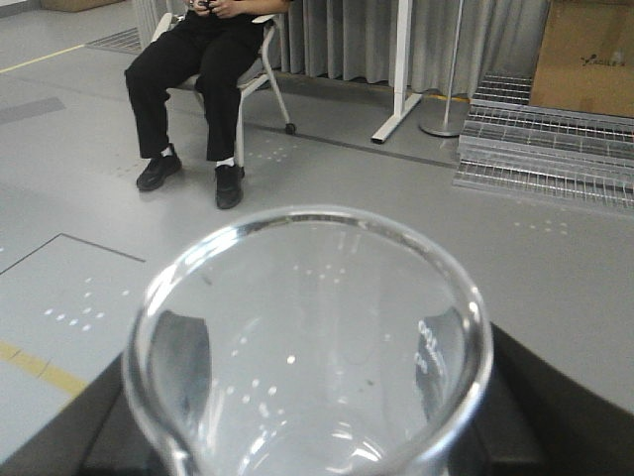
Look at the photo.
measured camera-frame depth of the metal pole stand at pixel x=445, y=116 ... 102.7in.
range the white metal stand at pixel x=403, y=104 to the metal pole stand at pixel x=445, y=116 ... 9.0in.
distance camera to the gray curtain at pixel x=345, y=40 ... 119.5in.
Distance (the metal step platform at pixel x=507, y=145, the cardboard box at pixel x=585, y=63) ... 17.8in.
